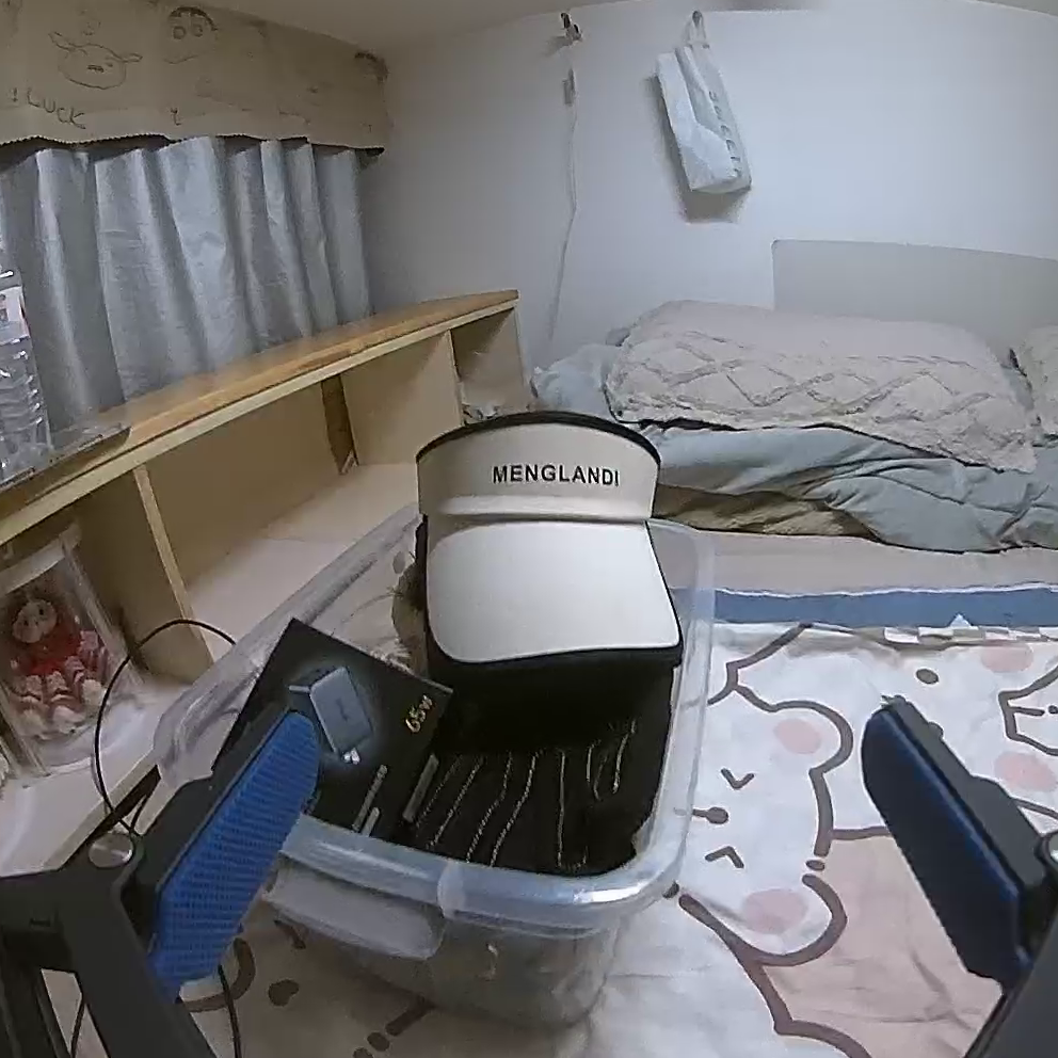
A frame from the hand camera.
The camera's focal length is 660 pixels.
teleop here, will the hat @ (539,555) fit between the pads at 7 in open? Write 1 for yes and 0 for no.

1

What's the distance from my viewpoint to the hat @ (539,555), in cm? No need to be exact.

37 cm

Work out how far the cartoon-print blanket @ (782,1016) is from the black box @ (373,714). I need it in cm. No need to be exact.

29 cm

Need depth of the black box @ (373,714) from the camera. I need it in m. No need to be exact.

0.27 m

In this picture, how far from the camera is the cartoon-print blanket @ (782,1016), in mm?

288 mm

